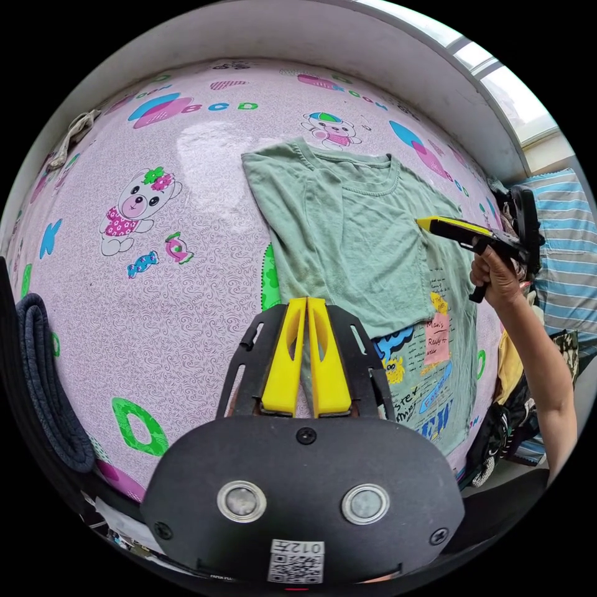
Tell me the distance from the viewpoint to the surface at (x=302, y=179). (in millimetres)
It's 198 millimetres away.

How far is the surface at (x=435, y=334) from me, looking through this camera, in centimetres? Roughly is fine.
Maybe 24 centimetres.

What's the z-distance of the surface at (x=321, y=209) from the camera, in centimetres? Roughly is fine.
Its depth is about 20 centimetres.

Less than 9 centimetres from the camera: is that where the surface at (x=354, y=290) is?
no

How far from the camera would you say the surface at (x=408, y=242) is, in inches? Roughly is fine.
9 inches, roughly.

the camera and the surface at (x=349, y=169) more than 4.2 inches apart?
yes

